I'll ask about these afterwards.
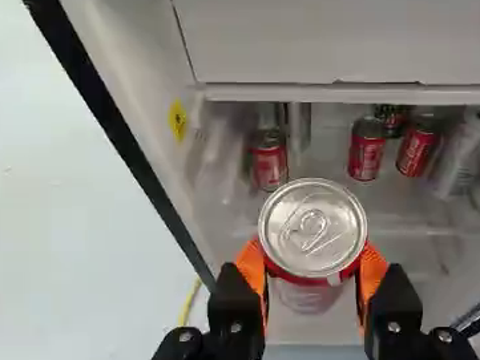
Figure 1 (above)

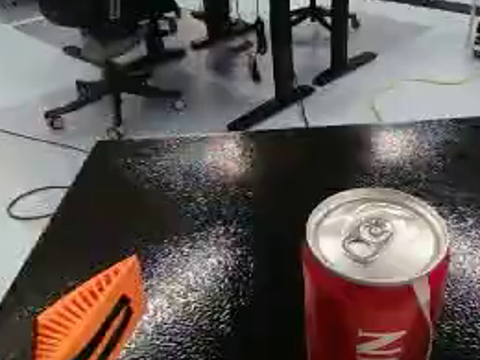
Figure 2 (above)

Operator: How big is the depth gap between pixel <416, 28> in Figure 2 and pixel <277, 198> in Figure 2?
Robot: 278.1 cm
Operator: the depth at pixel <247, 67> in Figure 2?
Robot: 280.7 cm
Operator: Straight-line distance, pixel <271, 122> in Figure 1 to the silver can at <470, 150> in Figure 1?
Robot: 30.7 cm
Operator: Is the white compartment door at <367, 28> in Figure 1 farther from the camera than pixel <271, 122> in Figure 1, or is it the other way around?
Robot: pixel <271, 122> in Figure 1
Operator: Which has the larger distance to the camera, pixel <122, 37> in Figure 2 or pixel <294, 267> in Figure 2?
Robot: pixel <122, 37> in Figure 2
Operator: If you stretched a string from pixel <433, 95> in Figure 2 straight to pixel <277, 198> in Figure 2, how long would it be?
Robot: 217.4 cm
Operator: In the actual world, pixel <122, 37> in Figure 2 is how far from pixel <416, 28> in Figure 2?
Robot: 220.0 cm
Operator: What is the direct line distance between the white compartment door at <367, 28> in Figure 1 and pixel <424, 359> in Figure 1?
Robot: 22.9 cm
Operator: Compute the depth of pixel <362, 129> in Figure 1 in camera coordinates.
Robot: 49.6 cm
